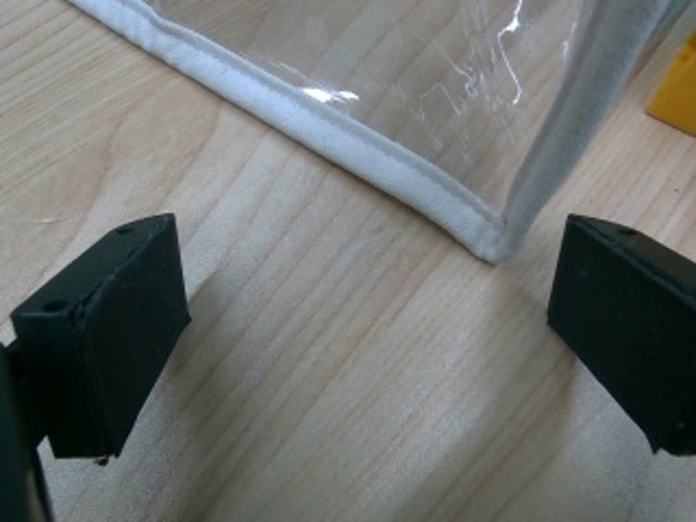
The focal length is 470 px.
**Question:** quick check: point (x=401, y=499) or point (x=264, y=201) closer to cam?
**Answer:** Point (x=401, y=499).

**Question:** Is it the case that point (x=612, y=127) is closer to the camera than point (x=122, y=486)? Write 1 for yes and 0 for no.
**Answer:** 0

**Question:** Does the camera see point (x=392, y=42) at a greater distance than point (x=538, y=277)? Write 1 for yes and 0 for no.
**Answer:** 1

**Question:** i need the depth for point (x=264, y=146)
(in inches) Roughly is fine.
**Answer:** Approx. 5 in.

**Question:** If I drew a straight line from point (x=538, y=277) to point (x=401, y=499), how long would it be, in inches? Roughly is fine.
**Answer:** Approx. 2 in.

